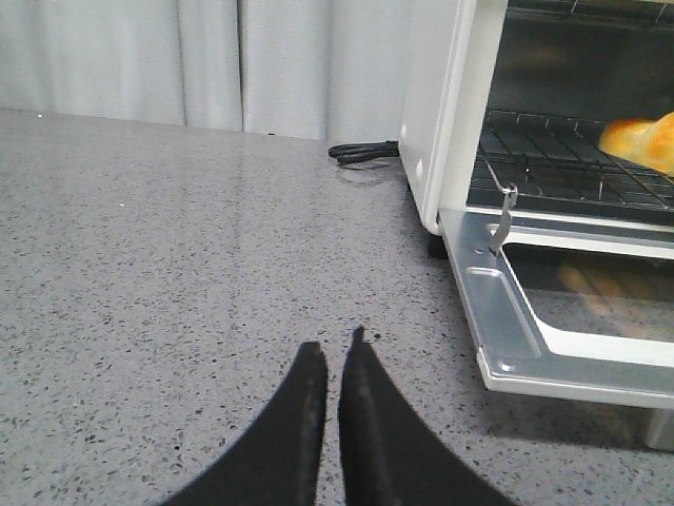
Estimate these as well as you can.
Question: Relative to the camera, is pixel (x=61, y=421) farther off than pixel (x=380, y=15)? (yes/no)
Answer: no

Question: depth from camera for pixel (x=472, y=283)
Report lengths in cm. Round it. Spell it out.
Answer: twenty-six centimetres

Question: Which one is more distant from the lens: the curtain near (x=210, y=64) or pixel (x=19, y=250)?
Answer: the curtain near (x=210, y=64)

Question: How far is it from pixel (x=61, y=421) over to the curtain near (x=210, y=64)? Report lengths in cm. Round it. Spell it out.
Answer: fifty centimetres

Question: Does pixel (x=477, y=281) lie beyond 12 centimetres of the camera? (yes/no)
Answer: yes

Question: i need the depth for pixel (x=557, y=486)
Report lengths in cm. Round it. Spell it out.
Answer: twenty centimetres

